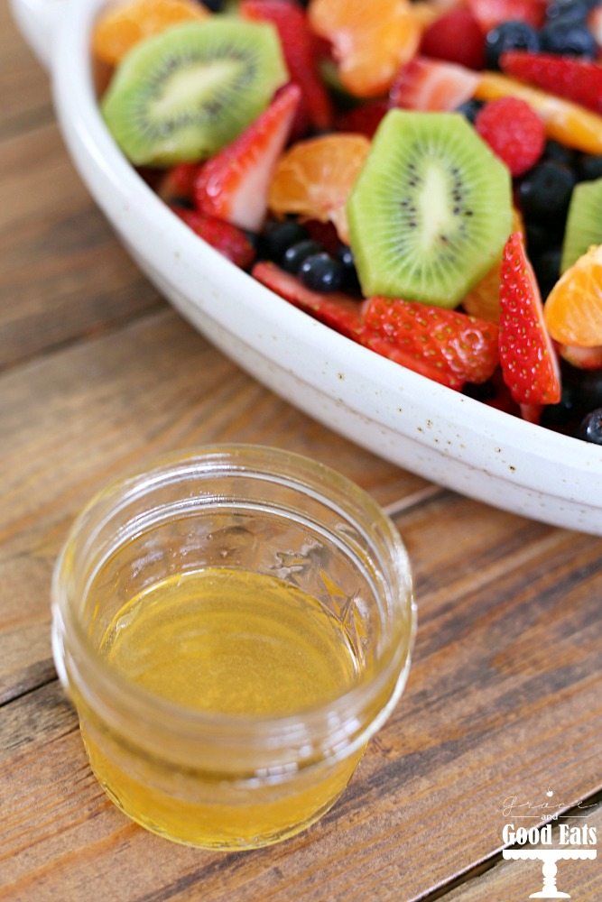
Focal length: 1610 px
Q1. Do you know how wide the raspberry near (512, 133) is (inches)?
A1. 0.7 inches

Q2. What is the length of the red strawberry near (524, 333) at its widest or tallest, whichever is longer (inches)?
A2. 1.5 inches

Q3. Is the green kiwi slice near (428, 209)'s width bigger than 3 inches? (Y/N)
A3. N

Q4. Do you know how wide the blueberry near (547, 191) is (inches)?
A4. 0.6 inches

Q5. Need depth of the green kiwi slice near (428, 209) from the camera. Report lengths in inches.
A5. 15.3 inches

